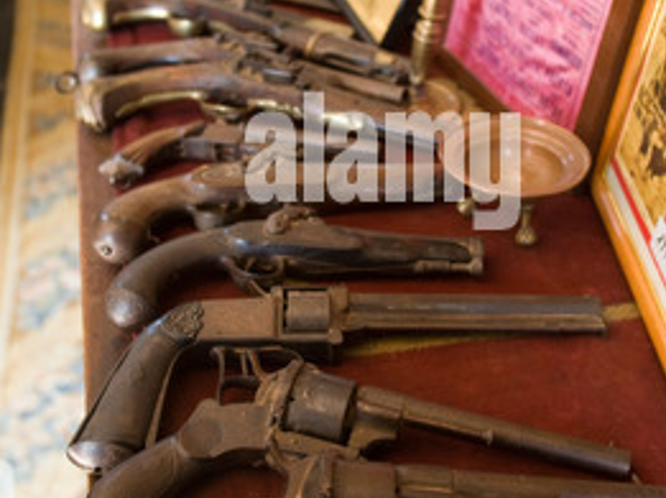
**Can you tell how far the long-barreled pistol at (292, 435) is from the camera? Tell me briefly.**
Roughly 598 mm.

**Can you tell how far pixel (529, 346) is from the camera? Tell me briefly.**
Roughly 695 mm.

**Can you tell how far pixel (644, 381) is from the camera? Tell me briefly.**
Roughly 670 mm.

**Can you tell how far pixel (144, 496) is from the camera? Tell me briefly.**
Roughly 577 mm.

**Can you tell how far pixel (483, 340) is from the camera? Tell me briefly.**
Roughly 698 mm.

